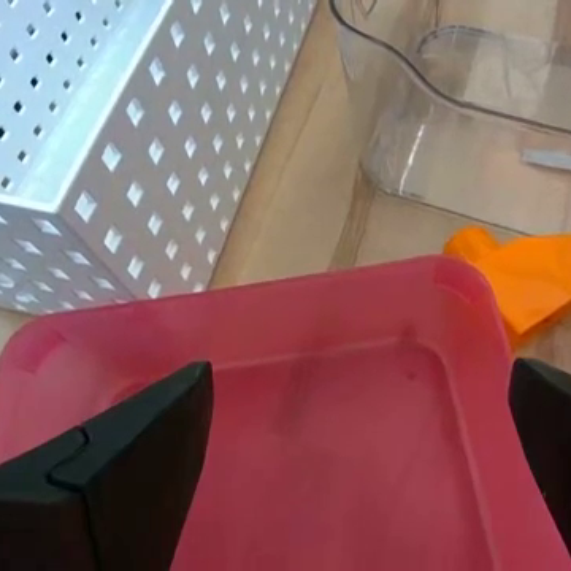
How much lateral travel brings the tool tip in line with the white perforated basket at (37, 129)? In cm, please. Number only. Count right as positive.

-18.4

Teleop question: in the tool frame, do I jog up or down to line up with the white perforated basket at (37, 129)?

up

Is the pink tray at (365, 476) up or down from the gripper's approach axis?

down

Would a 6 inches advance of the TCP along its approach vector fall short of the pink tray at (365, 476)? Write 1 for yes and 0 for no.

0

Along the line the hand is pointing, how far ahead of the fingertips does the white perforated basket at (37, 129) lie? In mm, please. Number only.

232

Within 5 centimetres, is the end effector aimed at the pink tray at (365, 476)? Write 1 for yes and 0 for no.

0

